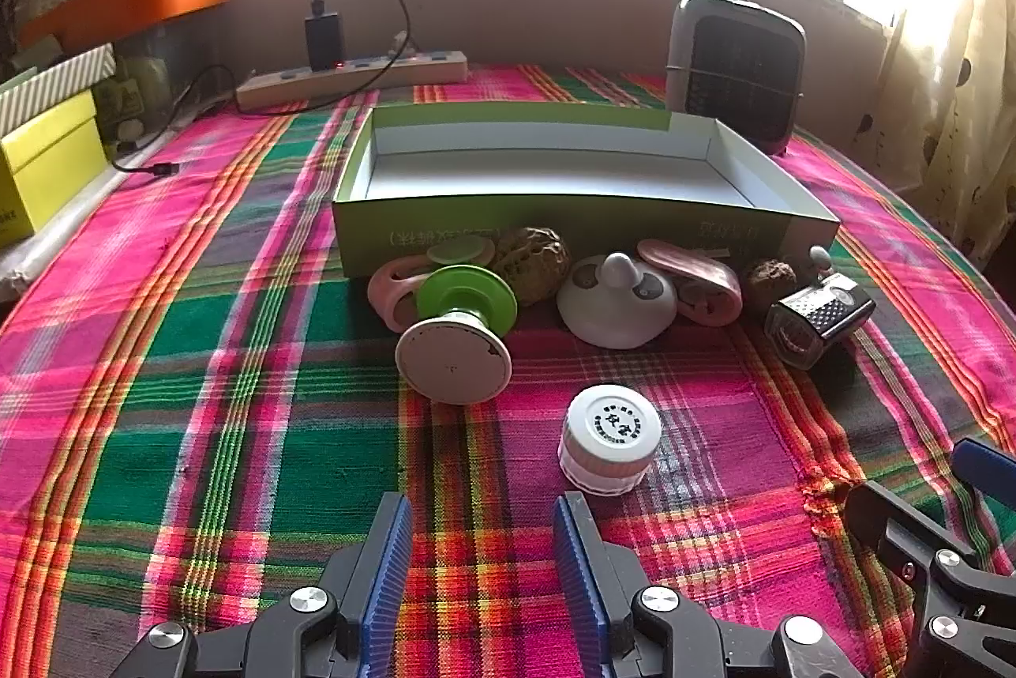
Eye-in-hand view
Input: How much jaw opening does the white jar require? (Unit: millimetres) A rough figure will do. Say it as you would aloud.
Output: twenty-six millimetres
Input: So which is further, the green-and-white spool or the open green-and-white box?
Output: the open green-and-white box
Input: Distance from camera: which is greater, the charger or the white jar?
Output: the charger
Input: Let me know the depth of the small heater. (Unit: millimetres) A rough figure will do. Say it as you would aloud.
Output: two hundred eighty-seven millimetres
